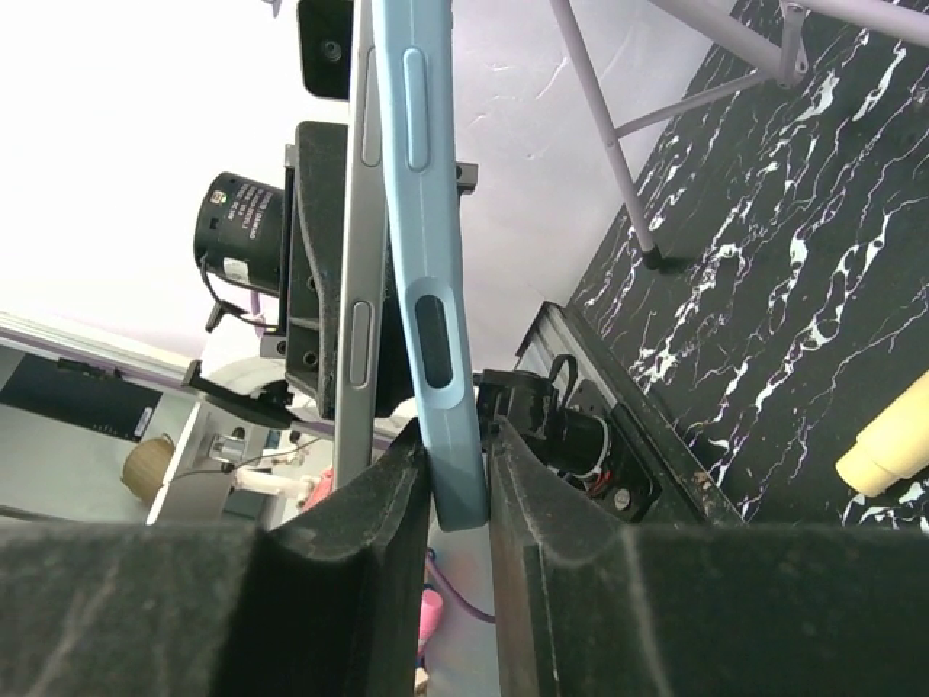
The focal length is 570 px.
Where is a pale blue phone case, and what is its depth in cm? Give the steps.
Location: (411, 28)
Endpoints: (395, 266), (460, 262)
Size in pixels = sqrt((460 - 395)^2 + (266 - 262)^2) = 65 px
Physical size: about 1.1 cm
Distance = focal length * physical size / size in pixels = 570 * 1.1 / 65 = 9.6 cm
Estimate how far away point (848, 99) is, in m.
0.44
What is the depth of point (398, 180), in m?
0.10
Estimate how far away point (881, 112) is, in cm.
40.4
